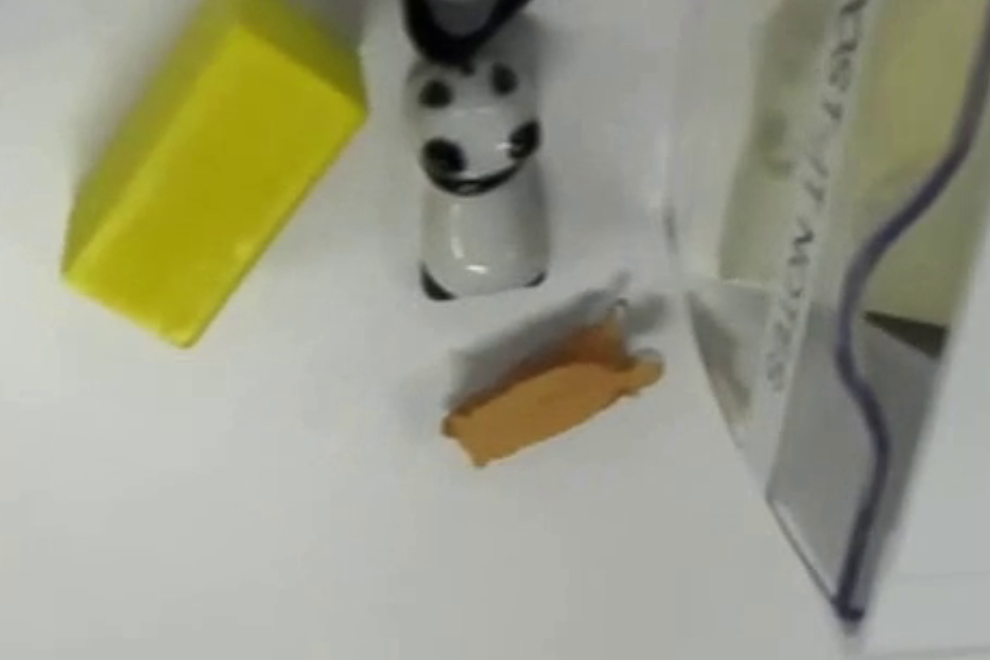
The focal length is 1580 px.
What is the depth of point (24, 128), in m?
0.311
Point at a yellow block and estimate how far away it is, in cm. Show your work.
Position in the image: (244, 117)
Edges: (106, 306), (311, 22)
Size in pixels = sqrt((311 - 106)^2 + (306 - 22)^2) = 350 px
Physical size: about 6.5 cm
Distance from the camera = focal length * physical size / size in pixels = 1580 * 6.5 / 350 = 29.3 cm
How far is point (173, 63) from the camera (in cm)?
29.5
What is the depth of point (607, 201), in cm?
33.2
